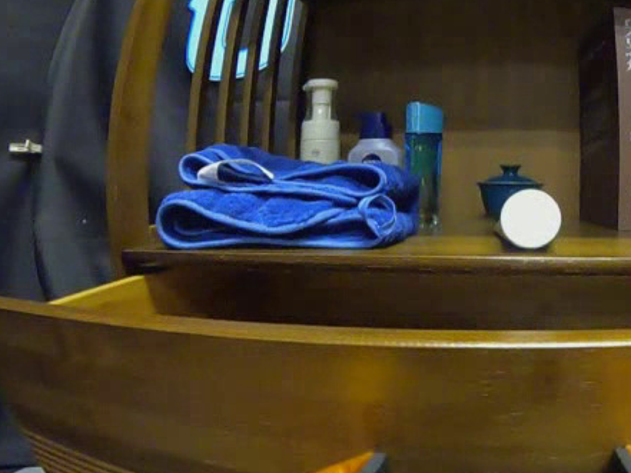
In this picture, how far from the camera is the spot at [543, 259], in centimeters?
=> Roughly 23.1 cm
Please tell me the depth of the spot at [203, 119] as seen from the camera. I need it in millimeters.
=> Roughly 433 mm
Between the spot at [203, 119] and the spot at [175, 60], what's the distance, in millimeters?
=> Roughly 780 mm
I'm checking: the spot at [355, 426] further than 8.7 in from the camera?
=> No
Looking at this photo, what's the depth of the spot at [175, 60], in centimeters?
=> Roughly 106.6 cm
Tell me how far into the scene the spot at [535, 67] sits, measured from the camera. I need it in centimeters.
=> Roughly 52.9 cm
